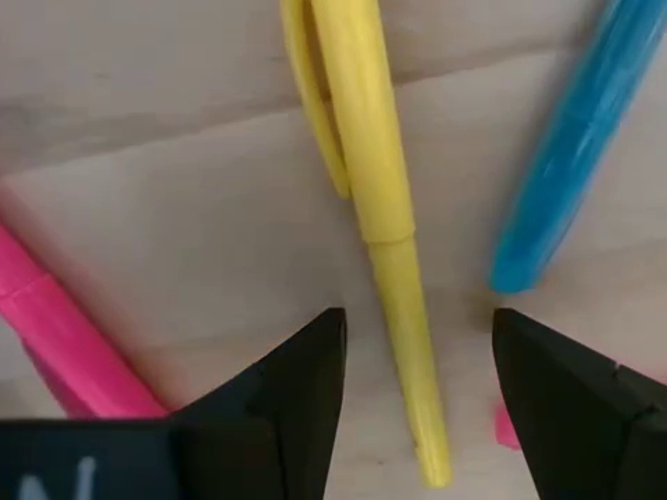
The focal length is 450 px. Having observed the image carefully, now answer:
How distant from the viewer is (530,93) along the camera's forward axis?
90 millimetres

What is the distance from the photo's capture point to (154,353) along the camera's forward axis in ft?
0.398

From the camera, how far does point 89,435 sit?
3.7 cm

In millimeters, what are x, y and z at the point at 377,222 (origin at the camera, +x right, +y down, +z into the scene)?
(9, -6, 94)

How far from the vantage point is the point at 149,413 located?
11.8 cm

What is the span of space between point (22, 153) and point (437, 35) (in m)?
0.088

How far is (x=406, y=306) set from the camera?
10.3cm

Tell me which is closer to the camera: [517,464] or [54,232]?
[54,232]

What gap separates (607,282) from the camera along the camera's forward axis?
10.7 centimetres

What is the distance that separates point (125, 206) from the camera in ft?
0.344

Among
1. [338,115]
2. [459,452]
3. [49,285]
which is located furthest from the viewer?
[459,452]

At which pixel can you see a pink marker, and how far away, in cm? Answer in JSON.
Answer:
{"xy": [32, 306], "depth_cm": 10.7}

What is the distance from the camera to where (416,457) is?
0.440 feet

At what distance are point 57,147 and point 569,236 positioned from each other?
0.377 ft

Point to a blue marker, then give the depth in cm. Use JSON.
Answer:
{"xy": [581, 139], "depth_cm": 8.4}

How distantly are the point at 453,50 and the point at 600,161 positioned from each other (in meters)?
0.042

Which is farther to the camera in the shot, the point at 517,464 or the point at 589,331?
the point at 517,464

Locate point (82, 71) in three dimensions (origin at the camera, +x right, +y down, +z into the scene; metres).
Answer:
(-0.049, -0.035, 0.093)

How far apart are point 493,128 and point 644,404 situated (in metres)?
0.060

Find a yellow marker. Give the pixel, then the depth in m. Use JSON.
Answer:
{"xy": [384, 264], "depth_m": 0.099}
